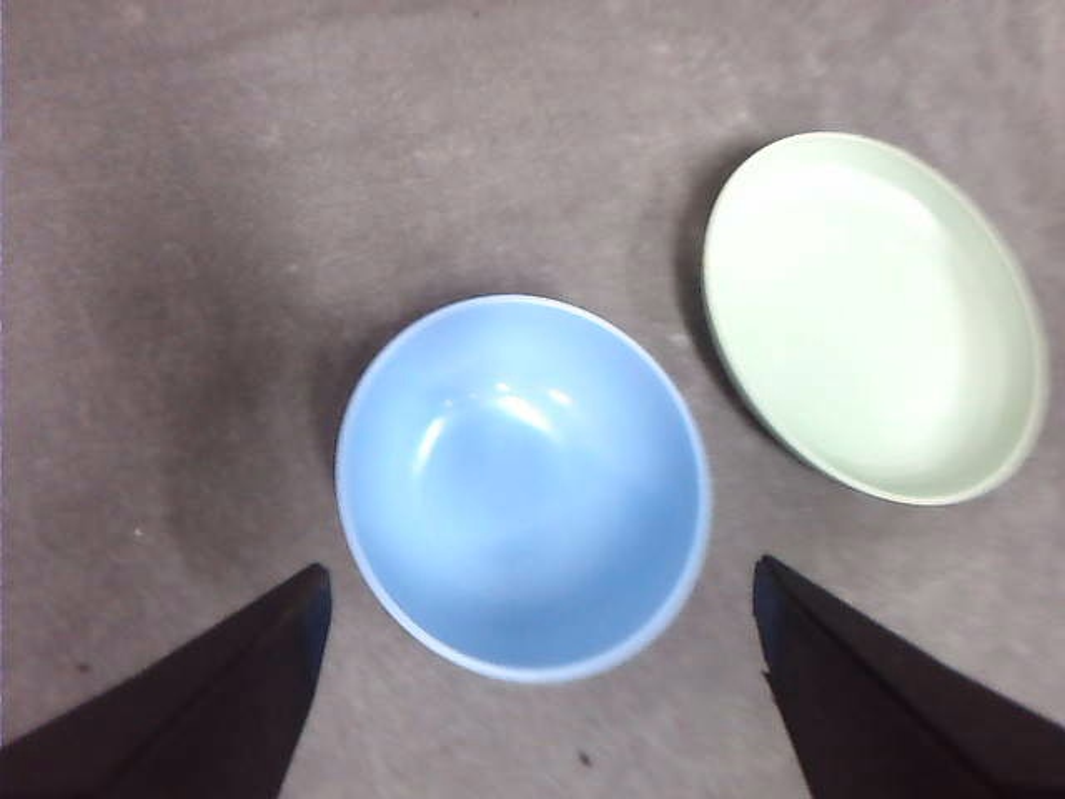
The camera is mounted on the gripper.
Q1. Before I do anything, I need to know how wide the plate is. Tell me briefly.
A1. Maybe 20.4 cm.

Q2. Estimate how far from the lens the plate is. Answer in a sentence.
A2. I'd say 40.7 cm.

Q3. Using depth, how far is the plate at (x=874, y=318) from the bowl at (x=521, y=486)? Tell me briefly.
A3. Somewhere around 22.3 cm.

